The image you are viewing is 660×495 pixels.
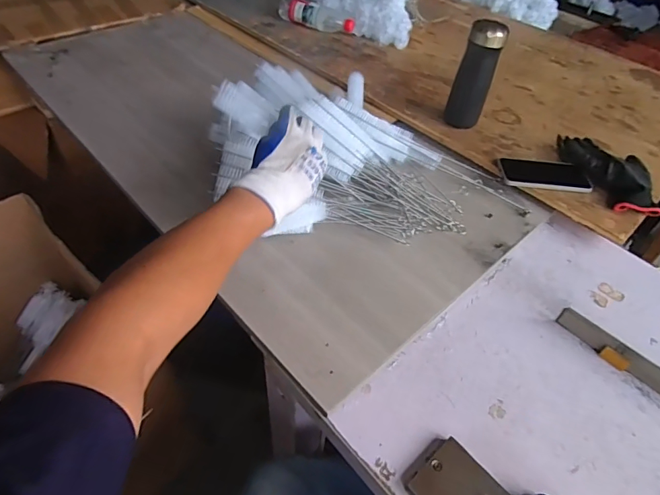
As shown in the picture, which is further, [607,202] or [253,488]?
[607,202]

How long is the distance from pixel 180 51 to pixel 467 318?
954 millimetres

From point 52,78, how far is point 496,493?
116.3 cm

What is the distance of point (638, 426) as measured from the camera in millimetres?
543

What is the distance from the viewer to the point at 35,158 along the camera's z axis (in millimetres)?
1206

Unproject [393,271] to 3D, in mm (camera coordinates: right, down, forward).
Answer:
(100, 37, 677)

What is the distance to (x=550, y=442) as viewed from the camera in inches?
20.54

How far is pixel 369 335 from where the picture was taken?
0.596 m

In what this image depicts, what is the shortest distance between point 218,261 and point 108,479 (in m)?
0.192

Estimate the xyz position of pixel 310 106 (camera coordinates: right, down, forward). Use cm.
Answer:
(-3.1, -22.6, 69.3)

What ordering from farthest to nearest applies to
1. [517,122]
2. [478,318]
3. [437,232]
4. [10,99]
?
[10,99] → [517,122] → [437,232] → [478,318]

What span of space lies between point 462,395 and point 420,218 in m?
0.286

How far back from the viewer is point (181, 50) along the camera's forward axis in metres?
1.102

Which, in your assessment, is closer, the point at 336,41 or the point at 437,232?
the point at 437,232

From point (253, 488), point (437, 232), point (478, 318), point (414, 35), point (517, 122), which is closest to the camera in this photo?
point (253, 488)

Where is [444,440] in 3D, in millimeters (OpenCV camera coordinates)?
(134, 225, 510)

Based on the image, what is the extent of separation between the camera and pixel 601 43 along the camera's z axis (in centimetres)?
145.7

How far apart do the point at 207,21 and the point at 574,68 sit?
3.410 feet

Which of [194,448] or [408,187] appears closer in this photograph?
[408,187]

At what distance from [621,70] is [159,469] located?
1.615 metres

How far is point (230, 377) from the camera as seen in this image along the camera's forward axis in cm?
120.9

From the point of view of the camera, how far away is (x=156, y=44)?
110.8 cm

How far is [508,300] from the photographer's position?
0.667 meters
